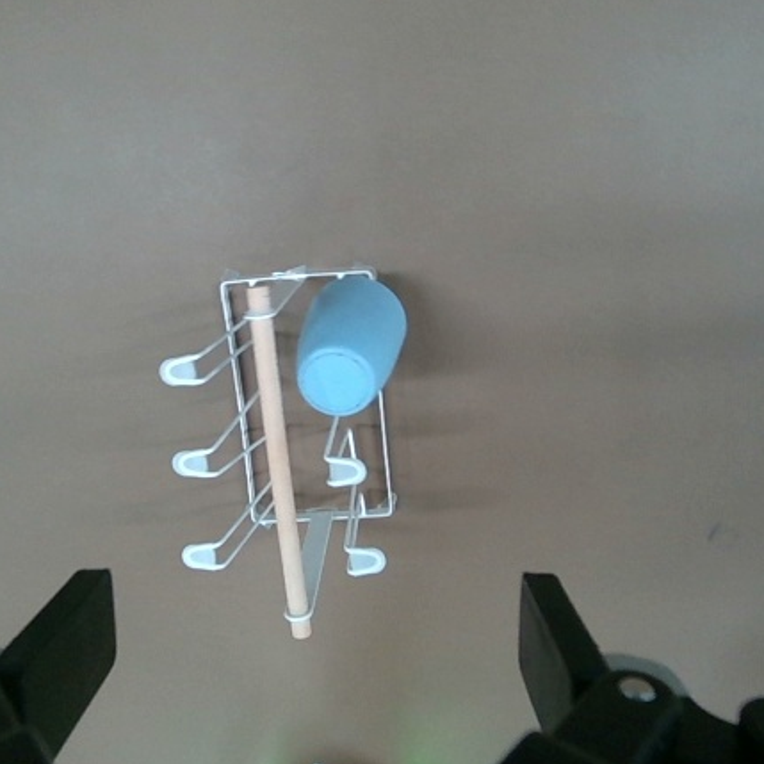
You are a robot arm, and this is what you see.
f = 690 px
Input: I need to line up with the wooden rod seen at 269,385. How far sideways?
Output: left by 4.8 centimeters
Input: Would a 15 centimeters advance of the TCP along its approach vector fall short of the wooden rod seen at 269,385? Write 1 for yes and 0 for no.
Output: 1
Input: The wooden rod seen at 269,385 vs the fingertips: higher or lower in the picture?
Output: higher
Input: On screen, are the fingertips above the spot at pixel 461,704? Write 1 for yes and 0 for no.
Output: 1
